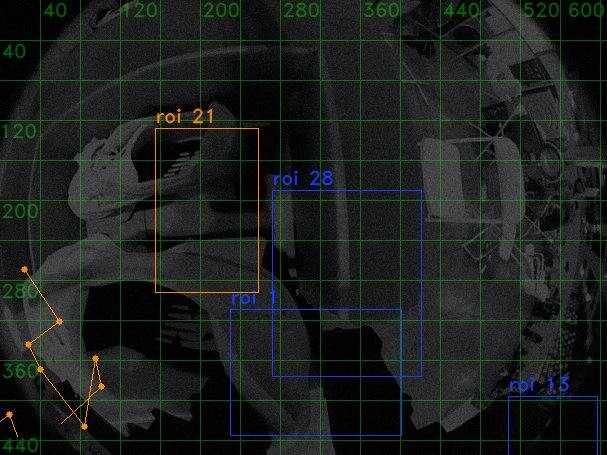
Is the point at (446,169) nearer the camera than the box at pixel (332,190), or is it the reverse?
the box at pixel (332,190)

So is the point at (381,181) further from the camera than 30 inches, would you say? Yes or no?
no

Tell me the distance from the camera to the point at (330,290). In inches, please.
around 5.9 inches

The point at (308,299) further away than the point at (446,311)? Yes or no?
no

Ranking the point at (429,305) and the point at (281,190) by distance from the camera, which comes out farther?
the point at (429,305)

